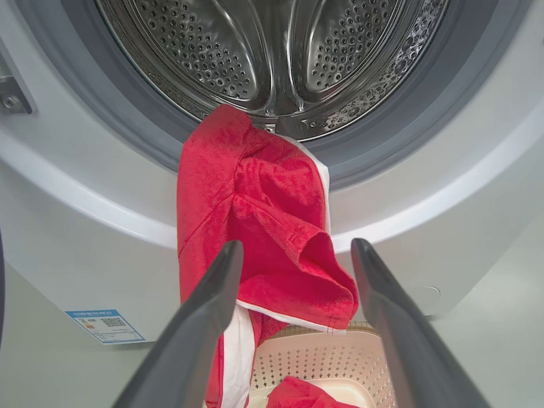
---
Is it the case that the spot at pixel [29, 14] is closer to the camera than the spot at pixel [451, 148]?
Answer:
Yes.
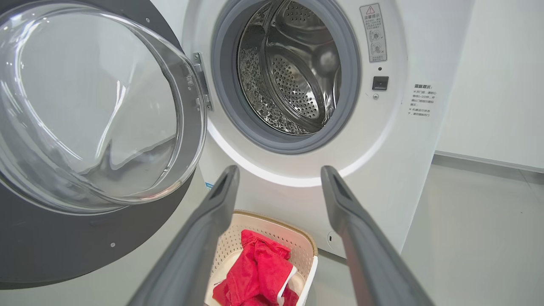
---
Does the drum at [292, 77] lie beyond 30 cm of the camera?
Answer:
Yes.
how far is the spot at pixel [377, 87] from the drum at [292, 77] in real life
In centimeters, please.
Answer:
46.6 cm.
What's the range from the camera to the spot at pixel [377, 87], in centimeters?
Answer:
31.9 cm.
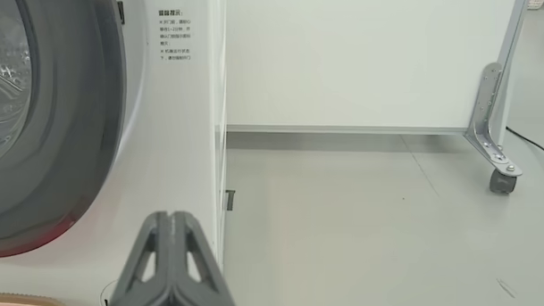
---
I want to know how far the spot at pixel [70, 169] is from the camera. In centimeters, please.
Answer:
37.5 cm.
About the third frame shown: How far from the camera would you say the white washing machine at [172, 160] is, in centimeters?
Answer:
44.1 cm.
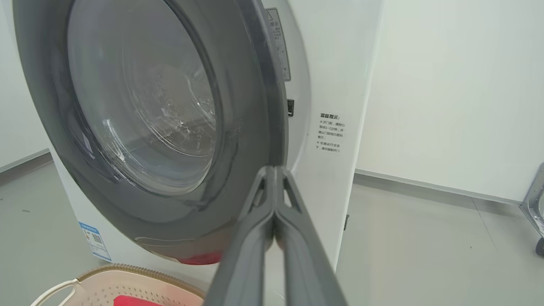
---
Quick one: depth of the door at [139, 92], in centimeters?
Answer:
39.6 cm.
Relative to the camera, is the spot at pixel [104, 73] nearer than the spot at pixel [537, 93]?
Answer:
Yes.
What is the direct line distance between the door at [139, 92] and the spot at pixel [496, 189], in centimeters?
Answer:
102.1 cm.
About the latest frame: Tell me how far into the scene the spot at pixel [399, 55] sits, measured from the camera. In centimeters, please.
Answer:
73.4 cm.
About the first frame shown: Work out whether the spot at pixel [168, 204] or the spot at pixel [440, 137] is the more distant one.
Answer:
The spot at pixel [168, 204].
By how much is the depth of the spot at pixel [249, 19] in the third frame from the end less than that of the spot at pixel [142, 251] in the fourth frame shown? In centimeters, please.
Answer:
7.9 cm.
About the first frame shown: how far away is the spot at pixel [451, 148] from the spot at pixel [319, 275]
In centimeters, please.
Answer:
16.3 cm.
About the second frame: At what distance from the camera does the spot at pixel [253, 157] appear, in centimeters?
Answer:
52.7 cm.
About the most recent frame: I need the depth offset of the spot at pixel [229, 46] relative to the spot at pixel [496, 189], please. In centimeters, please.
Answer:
-58.5 cm.
